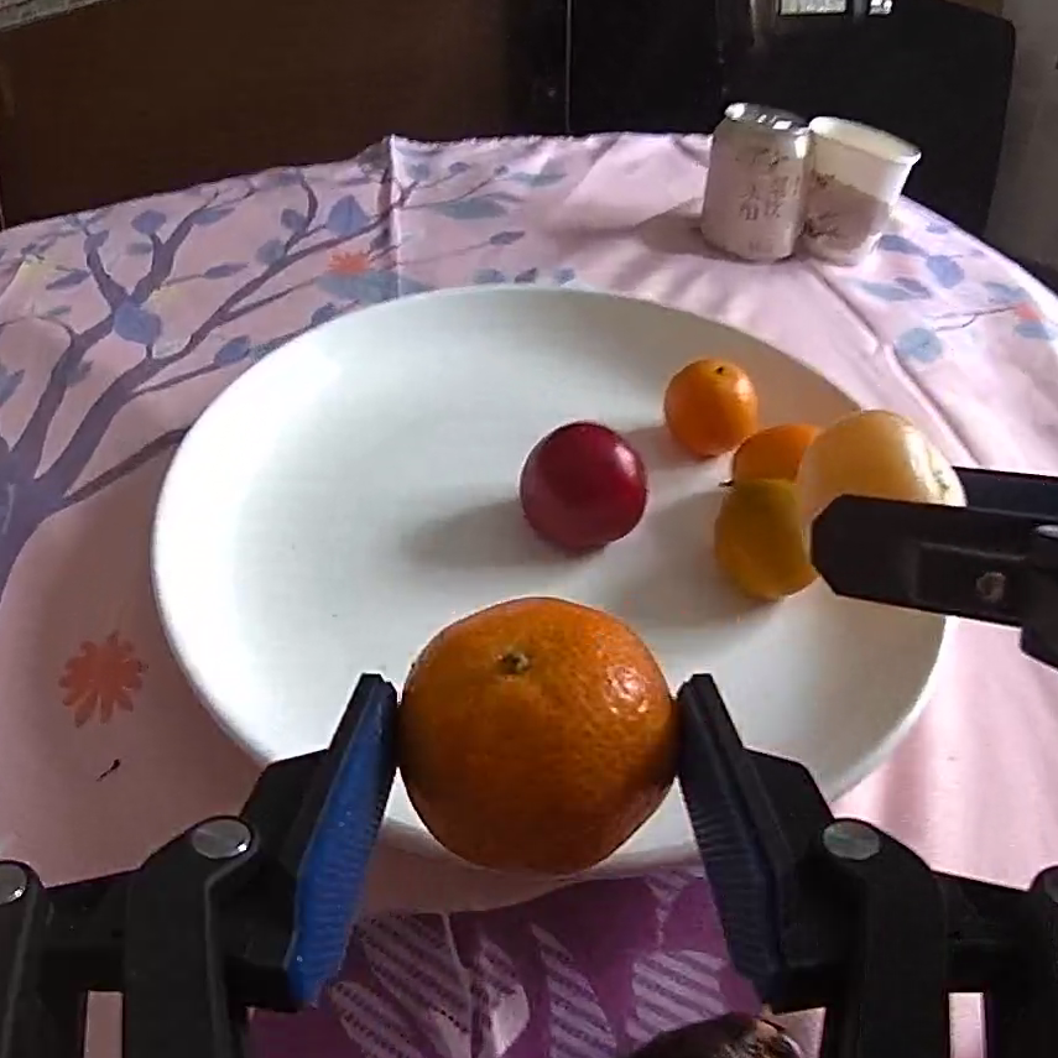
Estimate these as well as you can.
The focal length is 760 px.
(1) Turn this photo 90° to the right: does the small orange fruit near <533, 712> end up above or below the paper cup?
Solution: above
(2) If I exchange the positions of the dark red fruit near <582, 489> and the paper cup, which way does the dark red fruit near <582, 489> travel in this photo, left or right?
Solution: right
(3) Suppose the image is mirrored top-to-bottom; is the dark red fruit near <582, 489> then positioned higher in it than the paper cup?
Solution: yes
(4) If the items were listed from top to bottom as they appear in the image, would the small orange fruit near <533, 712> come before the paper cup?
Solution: no
